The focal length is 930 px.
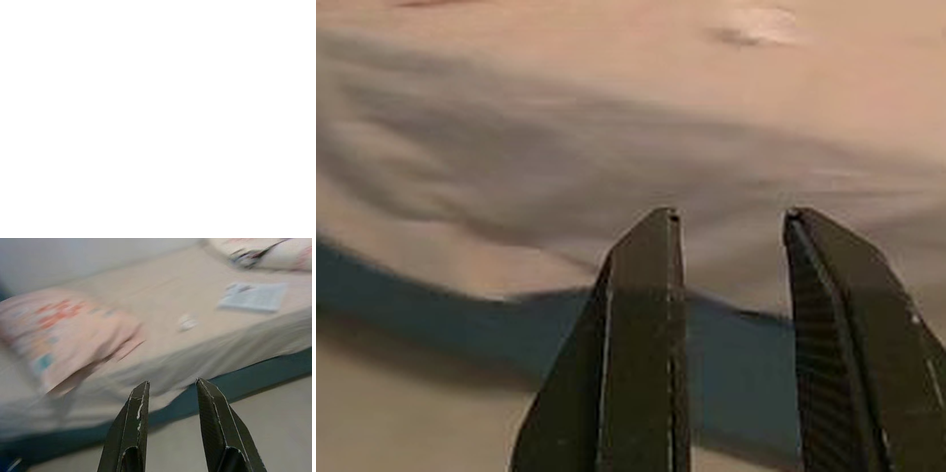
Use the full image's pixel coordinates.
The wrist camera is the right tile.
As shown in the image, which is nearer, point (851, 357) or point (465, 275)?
point (851, 357)

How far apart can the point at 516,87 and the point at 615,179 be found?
0.09m

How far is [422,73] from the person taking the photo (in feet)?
2.12

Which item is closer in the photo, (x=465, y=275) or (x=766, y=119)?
(x=766, y=119)

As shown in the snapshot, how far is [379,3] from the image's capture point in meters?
0.66

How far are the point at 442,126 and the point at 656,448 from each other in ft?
2.01

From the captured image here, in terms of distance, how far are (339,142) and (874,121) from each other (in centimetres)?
39.0

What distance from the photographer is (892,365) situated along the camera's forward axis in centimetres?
7.9

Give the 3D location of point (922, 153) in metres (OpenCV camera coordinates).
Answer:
(0.184, -0.052, 0.582)

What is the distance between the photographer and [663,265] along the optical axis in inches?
3.72

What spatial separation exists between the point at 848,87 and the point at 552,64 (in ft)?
0.67

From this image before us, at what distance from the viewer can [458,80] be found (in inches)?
25.13

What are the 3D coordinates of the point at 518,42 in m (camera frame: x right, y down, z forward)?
(-0.079, -0.136, 0.642)

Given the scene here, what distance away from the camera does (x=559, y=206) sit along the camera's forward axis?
675mm

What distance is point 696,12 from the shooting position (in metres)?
0.67

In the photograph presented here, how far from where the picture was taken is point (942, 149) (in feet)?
1.92
